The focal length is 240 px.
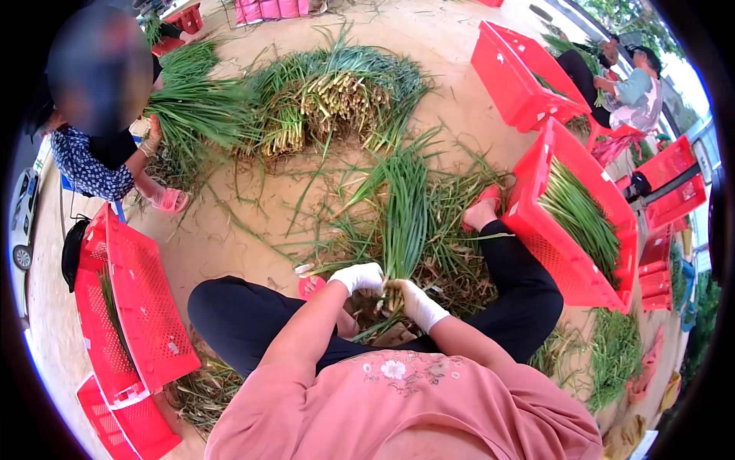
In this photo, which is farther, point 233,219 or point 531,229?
point 233,219

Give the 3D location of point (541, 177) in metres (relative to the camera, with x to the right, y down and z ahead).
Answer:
(0.447, -0.132, 0.477)

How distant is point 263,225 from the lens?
2.361ft

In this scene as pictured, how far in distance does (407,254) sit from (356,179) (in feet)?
1.068

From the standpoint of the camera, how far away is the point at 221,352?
1.150ft

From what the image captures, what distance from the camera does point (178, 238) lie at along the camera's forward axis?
687 mm

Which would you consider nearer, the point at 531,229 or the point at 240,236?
the point at 531,229

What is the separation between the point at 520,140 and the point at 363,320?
3.449 ft

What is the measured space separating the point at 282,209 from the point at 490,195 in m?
0.699

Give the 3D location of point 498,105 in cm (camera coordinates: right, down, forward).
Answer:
(64.1, -60.7, 91.9)

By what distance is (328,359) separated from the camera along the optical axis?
0.371 metres

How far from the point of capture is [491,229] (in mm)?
604

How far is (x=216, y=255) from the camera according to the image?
0.695 metres

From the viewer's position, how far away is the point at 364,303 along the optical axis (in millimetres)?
648

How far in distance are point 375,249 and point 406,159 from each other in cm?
33.4

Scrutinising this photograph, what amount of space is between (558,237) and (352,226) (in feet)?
1.964

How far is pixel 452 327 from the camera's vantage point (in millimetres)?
410

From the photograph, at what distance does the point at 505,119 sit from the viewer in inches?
35.59

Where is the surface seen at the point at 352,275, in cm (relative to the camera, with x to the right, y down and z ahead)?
(-3.2, 9.3, 46.0)

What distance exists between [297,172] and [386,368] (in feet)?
2.264

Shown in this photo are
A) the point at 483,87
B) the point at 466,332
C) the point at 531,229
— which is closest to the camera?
the point at 466,332

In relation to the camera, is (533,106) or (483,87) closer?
(533,106)

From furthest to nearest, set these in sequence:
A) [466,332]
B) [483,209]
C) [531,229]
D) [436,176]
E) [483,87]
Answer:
[483,87] → [436,176] → [483,209] → [531,229] → [466,332]
